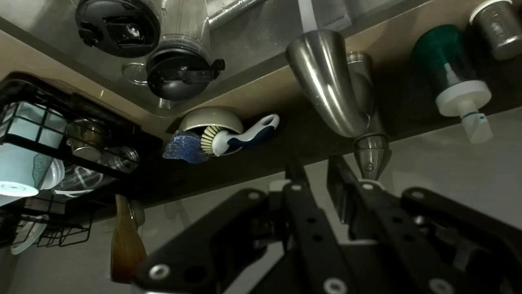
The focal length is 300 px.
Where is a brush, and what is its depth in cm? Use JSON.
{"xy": [218, 140], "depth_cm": 56.5}
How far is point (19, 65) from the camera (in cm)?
44.5
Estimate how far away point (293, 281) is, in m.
0.08
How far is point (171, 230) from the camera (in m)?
0.69
